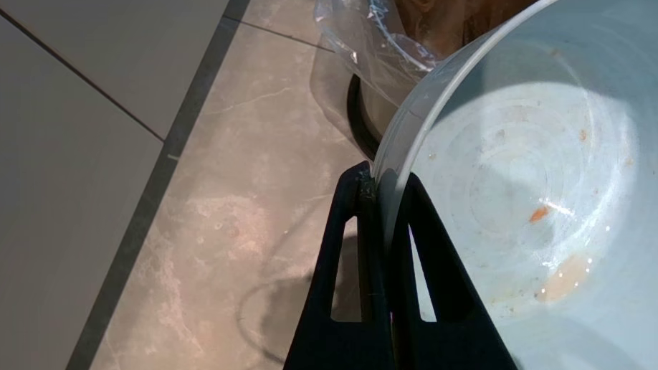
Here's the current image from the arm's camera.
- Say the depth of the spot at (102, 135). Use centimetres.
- ~48.3 centimetres
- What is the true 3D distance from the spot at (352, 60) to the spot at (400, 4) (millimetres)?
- ~85 millimetres
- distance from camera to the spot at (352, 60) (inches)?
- ~19.7 inches
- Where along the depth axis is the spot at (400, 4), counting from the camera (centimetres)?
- ~51.4 centimetres
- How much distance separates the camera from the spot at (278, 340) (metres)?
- ~0.662 metres
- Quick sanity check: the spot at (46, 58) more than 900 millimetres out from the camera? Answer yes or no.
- no
